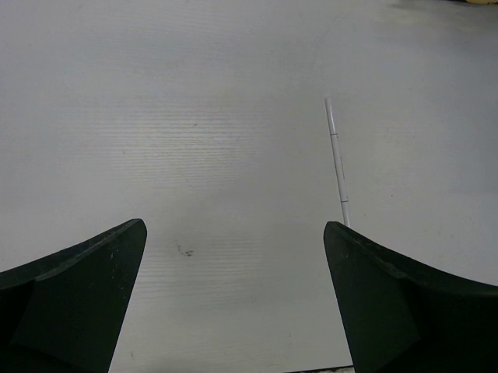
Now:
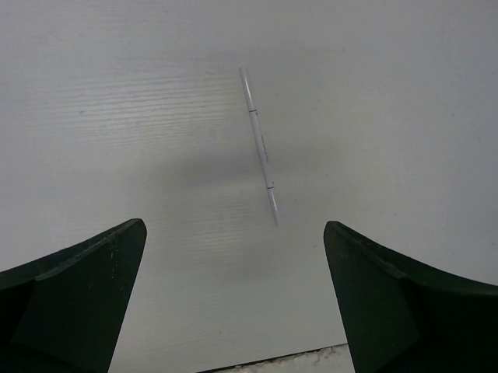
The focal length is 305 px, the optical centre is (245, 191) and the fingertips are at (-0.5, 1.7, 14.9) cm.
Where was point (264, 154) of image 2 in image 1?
[340, 171]
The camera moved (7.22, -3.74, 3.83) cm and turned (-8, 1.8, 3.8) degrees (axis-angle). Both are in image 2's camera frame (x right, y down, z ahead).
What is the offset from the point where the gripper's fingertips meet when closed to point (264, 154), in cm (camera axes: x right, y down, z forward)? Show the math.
Same point in image 1: (340, 171)
Lens distortion: small
Corrected for the turn = (340, 171) rotated by (8, -1.8, -3.8) degrees = (328, 122)
Shift in x = 328 - 264 = 64 px
Pixels from centre = 328 - 245 = 83 px
Depth = (focal length * move right - pixels from centre * move ahead) / shift = (305 * 7.22 - 83 * 3.83) / 64 = (2202.1 - 317.89) / 64 = 1884.21 / 64 = 29.4 cm
Right of the camera = (x - centre x) * depth / focal length = (264 - 245) * 29.4 / 305 = 1.8 cm
Down from the camera = (y - centre y) * depth / focal length = (154 - 191) * 29.4 / 305 = -3.6 cm
From the fingertips = (right, down, depth) - fingertips = (1.8, -3.6, 29.4) - (-0.5, 1.7, 14.9) = (2.3, -5.3, 14.5) cm
If I closed now, would that point be between the fingertips? no
